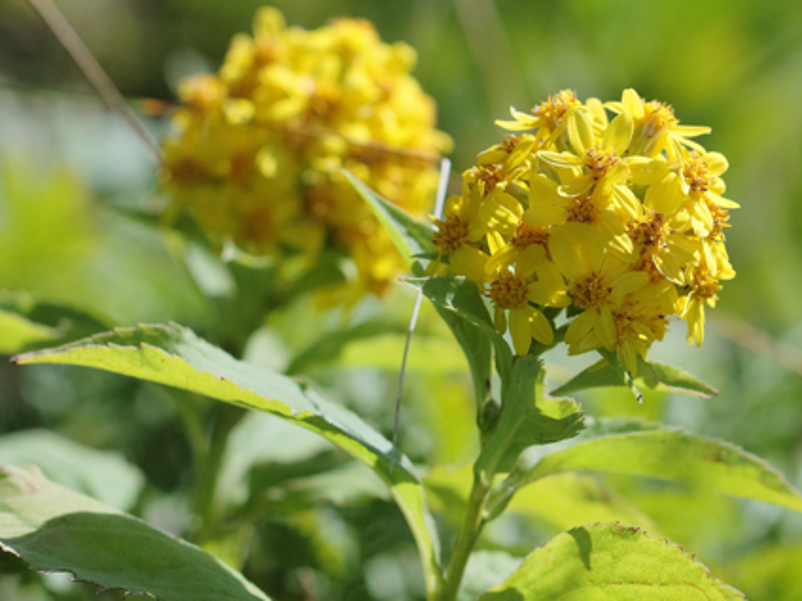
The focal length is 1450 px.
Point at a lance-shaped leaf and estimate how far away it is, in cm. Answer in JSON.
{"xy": [246, 390], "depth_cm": 20.8}
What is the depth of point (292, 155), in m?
0.29
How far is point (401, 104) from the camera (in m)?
0.30
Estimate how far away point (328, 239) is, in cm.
29.7
